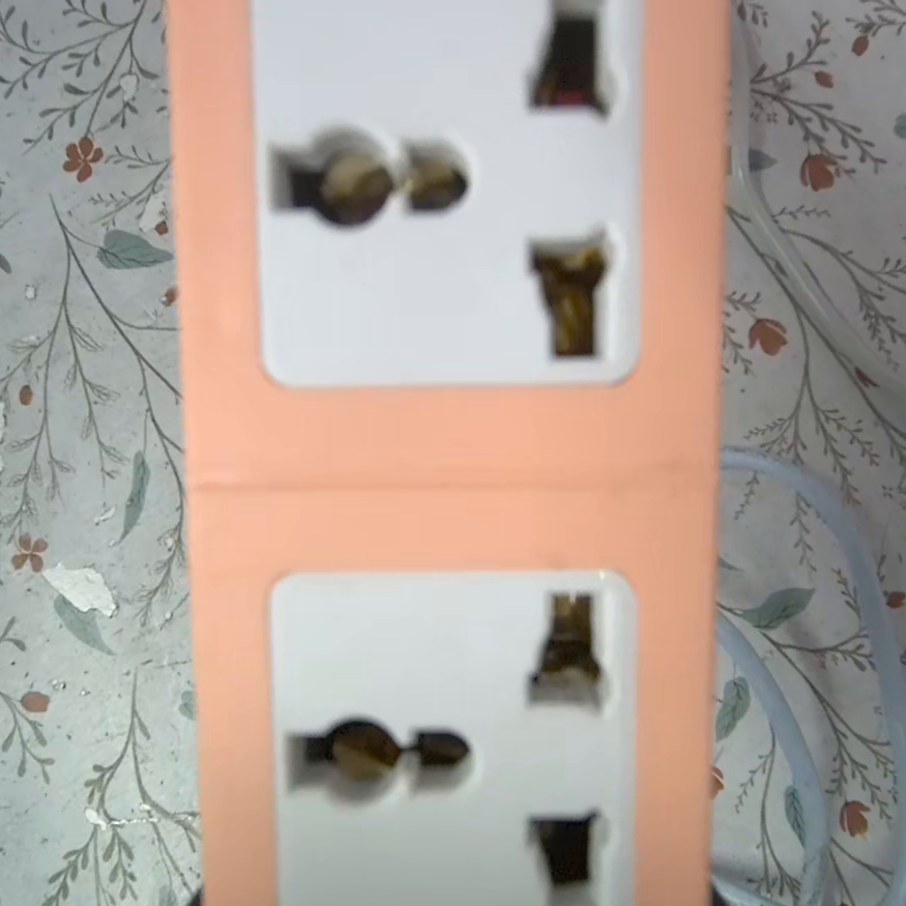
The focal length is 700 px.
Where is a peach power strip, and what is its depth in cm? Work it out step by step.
Location: (448, 63)
Endpoints: (190, 506), (715, 506)
Apparent size = 715 − 190 = 525 px
Actual size ≈ 5.2 cm
Distance from the camera = focal length × actual size / apparent size = 700 × 5.2 / 525 = 6.9 cm
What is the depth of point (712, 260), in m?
0.069
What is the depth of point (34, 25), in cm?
32.6
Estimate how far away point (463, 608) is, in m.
0.069
